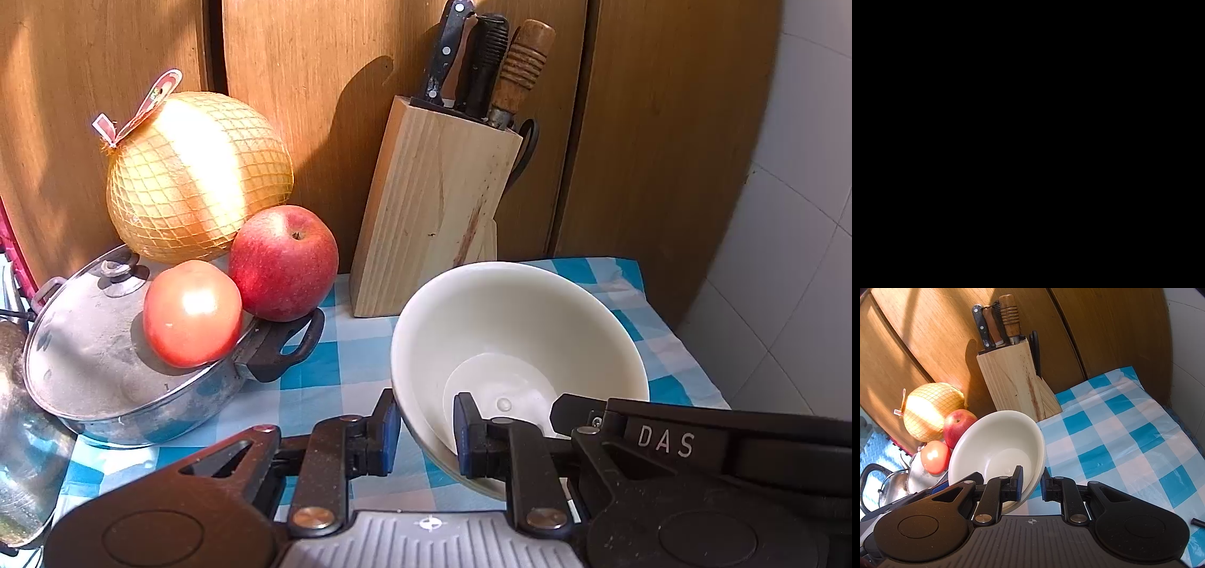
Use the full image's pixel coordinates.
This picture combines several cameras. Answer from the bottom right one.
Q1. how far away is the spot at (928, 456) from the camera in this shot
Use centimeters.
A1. About 26.2 cm.

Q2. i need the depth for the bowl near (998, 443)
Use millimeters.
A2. About 177 mm.

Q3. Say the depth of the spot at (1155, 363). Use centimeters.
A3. About 38.1 cm.

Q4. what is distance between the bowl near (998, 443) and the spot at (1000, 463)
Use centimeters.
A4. About 2.2 cm.

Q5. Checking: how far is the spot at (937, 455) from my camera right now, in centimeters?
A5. About 27.2 cm.

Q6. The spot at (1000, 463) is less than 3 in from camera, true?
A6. No.

